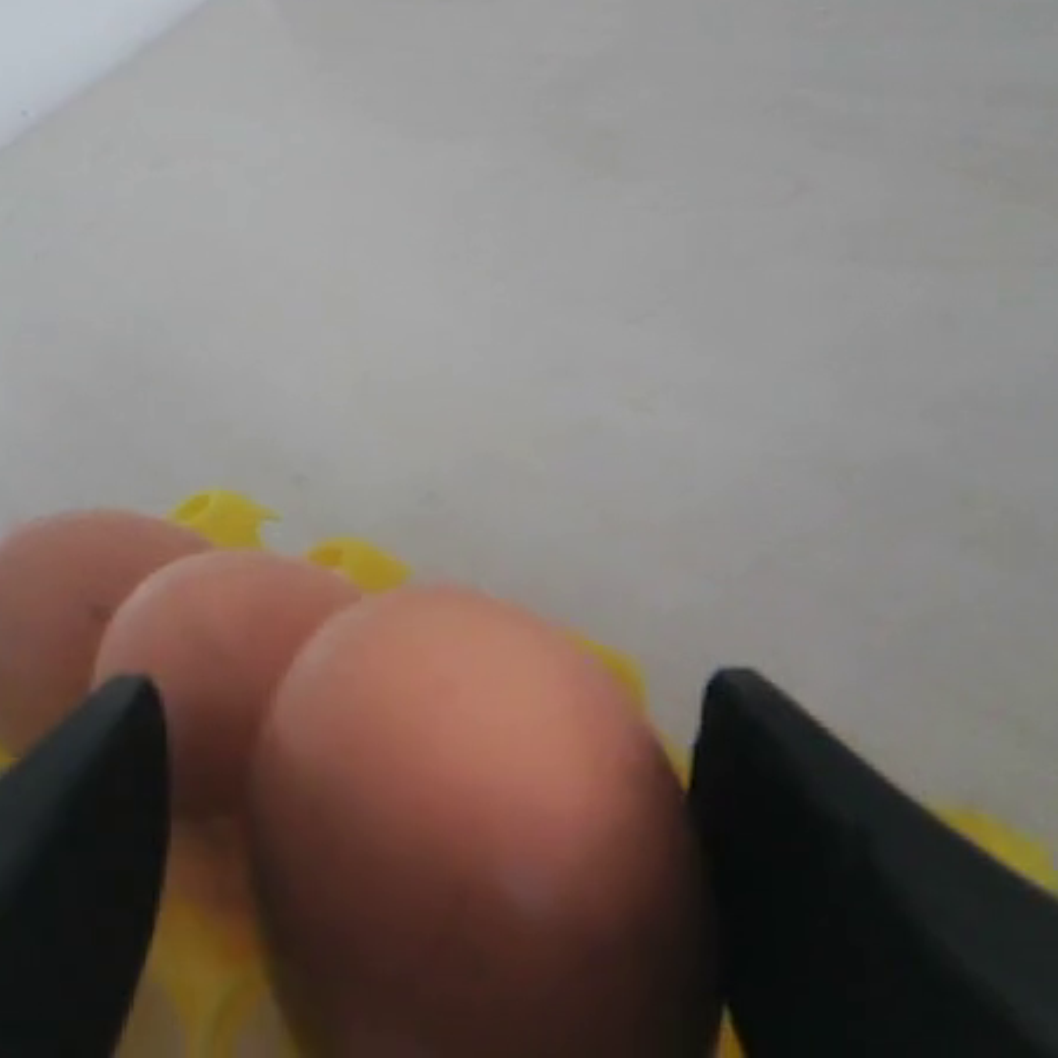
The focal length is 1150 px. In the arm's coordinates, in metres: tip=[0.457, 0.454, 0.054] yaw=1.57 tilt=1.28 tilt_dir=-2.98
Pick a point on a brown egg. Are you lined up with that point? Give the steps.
Brown egg: at (482, 822)
Where the gripper would land if lowered vertically: (425, 751)
Error right in the image ≈ 0.013 m
Error up in the image ≈ -0.021 m
Image right, in the arm's axes = (cos(yaw), sin(yaw)) = (cos(1.57), sin(1.57)) = (0.001, 1.000)
Image up, in the arm's axes = (-sin(yaw), cos(yaw)) = (-1.000, 0.001)
Move = error right × image right + error up × image up = 0.013 × (0.001, 1.000) + (-0.021) × (-1.000, 0.001) = (0.021, 0.013) m
New position = tip + move = (0.457, 0.454) + (0.021, 0.013) = (0.478, 0.467) m
Distance to move = √(0.021² + 0.013²) = 0.025 m
Lined up (within 0.02 m)? 0.025 ≥ 0.02, so no
